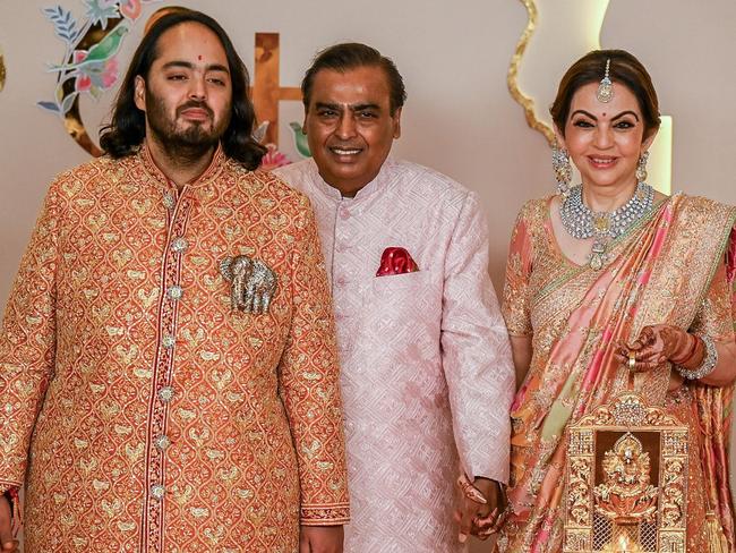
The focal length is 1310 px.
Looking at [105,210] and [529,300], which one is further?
[529,300]

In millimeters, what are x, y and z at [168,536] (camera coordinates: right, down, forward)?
(-438, 570, 2875)

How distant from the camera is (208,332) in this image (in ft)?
9.63

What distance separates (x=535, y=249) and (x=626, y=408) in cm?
59

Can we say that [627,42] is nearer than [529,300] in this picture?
No

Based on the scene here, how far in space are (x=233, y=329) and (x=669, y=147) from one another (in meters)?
1.82

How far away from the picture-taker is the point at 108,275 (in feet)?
9.63

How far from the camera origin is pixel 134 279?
9.62 feet

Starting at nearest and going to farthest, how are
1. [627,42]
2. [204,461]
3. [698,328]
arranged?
[204,461], [698,328], [627,42]

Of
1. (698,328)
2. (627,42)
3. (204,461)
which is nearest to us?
(204,461)

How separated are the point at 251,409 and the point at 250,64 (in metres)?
1.97

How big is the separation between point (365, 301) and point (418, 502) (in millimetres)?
561

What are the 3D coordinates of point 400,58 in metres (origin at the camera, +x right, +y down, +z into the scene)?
(0.11, -0.76, 4.57)

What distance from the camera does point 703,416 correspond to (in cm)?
350

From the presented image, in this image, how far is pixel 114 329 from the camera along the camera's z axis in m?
2.91

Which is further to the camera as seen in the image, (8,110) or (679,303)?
(8,110)

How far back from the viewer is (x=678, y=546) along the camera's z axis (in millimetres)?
3146

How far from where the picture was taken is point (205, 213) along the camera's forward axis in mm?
3027

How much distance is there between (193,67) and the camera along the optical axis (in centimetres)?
306

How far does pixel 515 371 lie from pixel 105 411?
1.25 meters

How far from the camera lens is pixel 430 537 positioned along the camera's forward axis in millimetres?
3561

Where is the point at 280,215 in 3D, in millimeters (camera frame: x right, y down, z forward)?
(-207, -143, 3086)

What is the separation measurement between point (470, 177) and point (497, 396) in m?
1.32
